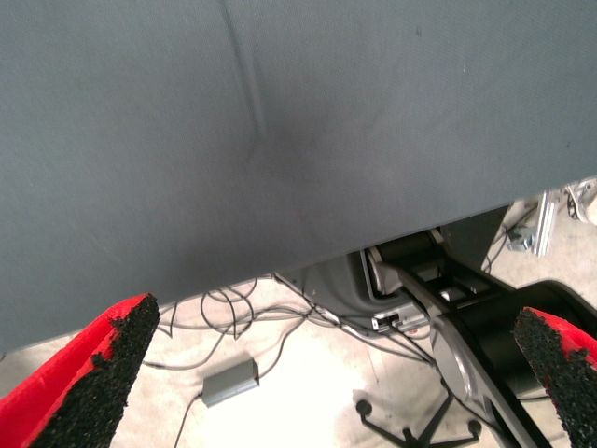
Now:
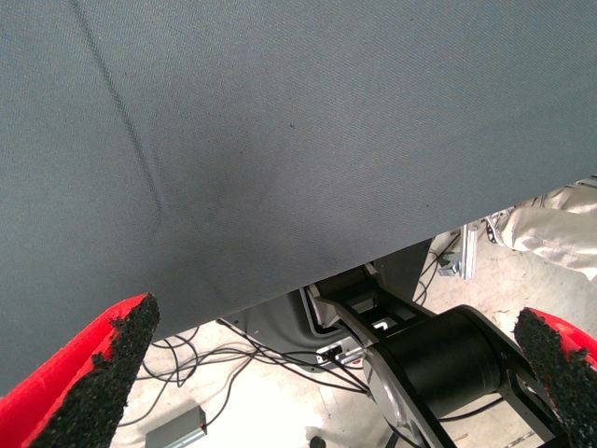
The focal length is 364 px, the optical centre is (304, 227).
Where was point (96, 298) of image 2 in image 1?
[184, 229]
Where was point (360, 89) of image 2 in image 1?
out of view
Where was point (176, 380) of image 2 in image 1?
[233, 333]
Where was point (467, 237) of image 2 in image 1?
[545, 210]
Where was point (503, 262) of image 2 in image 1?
[583, 241]
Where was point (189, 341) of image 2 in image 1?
[246, 297]
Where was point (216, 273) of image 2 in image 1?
[313, 211]
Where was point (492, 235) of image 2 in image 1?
[573, 210]
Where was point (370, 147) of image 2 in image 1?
[510, 64]
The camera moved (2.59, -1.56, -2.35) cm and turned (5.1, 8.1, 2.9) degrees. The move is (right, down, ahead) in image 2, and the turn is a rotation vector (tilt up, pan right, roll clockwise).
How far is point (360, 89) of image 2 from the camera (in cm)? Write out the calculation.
In image 1: out of view, so can't triangulate
Depth ≈ 17.6 cm
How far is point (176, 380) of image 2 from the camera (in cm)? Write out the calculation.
In image 1: (233, 333)
Lens distortion: small
Corrected for the turn = (233, 333) rotated by (-5.1, -8.1, -2.9) degrees = (181, 379)
Parallax in x = 181 - 176 = 5 px, too small to triangulate
Depth ≈ 115.7 cm
